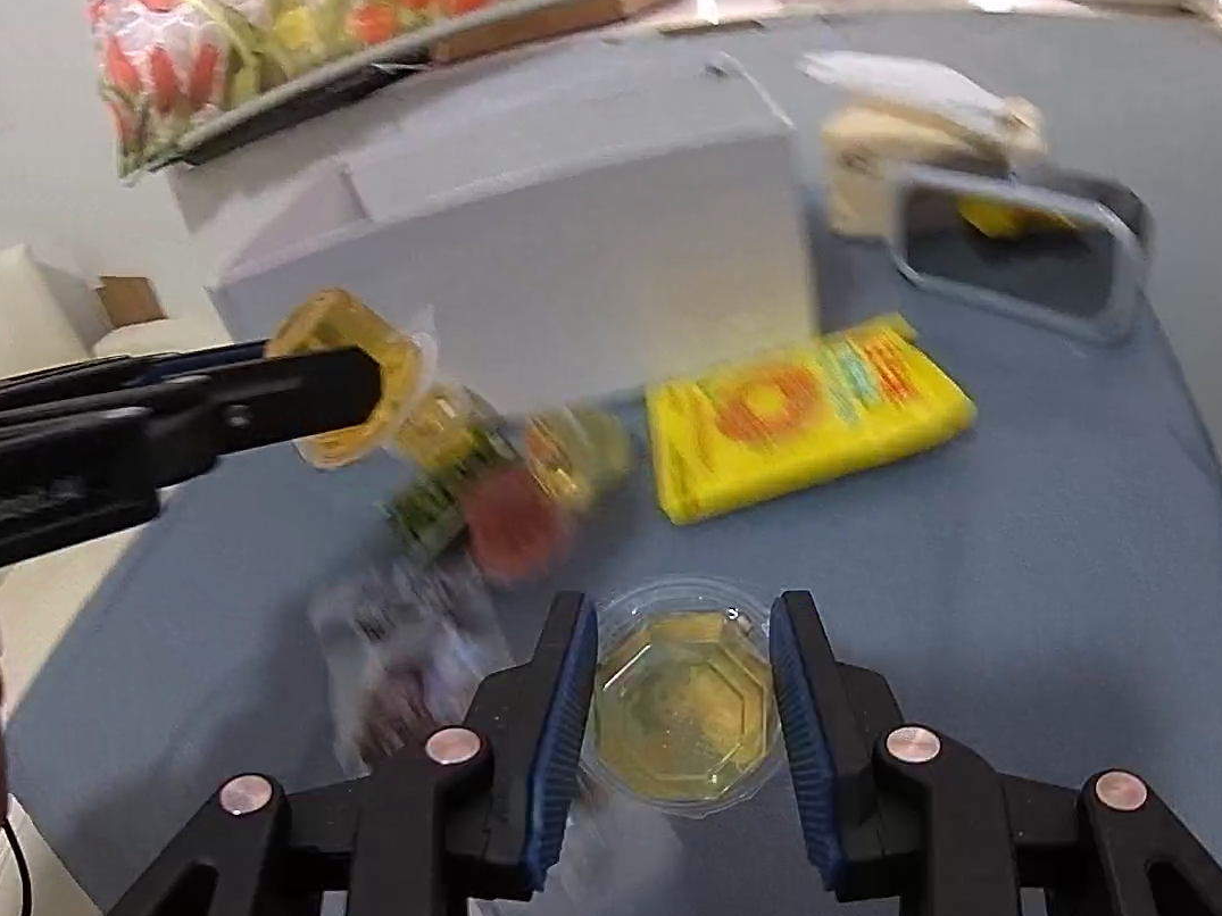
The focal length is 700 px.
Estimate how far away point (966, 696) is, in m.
0.188
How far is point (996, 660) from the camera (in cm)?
19.4
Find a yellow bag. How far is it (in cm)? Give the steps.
Pixel: (856, 399)
Edges: (654, 460), (941, 372)
Apparent size = sqrt((941 - 654)^2 + (460 - 372)^2) = 300 px
Physical size ≈ 12.5 cm
Distance = focal length * physical size / apparent size = 700 * 12.5 / 300 = 29.2 cm
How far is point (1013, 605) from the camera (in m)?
0.208
